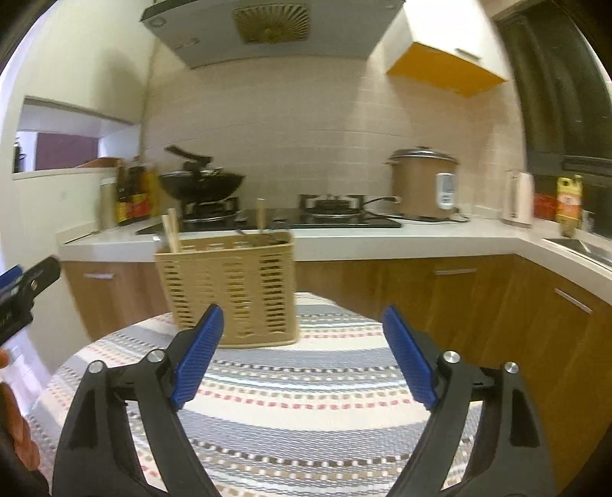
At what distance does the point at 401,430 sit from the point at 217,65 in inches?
53.39

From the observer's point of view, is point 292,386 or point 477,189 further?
point 477,189

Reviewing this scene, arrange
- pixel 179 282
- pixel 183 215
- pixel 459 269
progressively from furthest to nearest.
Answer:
pixel 183 215 > pixel 459 269 > pixel 179 282

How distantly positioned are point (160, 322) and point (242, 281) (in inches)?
8.69

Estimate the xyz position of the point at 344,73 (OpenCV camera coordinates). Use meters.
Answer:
(0.184, -0.820, 0.869)

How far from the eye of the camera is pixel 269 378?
9.74 inches

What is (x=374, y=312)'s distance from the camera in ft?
1.77

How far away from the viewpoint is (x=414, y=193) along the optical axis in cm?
72.1

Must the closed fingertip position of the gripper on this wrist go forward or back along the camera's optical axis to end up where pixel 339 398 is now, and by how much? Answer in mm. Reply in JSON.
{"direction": "forward", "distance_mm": 84}

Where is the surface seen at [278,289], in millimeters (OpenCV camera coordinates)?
(-33, 50, 284)

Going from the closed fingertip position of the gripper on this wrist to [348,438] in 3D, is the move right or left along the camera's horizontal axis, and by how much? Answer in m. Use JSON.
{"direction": "right", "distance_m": 0.039}

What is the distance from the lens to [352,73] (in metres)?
0.87

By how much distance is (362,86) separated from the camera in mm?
889

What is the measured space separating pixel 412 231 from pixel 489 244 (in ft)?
0.78

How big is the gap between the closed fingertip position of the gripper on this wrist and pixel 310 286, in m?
0.38

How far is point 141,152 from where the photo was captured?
91.0cm

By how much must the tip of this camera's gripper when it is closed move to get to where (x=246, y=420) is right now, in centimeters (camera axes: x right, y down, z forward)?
(-6.0, 13.7, 5.7)

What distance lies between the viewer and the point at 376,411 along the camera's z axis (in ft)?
0.62

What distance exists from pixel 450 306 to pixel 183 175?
835 mm

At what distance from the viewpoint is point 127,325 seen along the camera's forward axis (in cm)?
53.0

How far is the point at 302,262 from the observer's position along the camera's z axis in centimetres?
48.2

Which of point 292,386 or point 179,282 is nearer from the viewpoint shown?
point 292,386

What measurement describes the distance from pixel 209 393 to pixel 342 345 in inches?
7.24

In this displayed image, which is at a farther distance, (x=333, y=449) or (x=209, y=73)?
(x=209, y=73)

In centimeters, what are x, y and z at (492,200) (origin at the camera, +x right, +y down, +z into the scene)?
(95.0, -24.7, 89.5)

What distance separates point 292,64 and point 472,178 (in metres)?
1.10

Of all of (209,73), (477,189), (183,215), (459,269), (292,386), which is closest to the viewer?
(292,386)
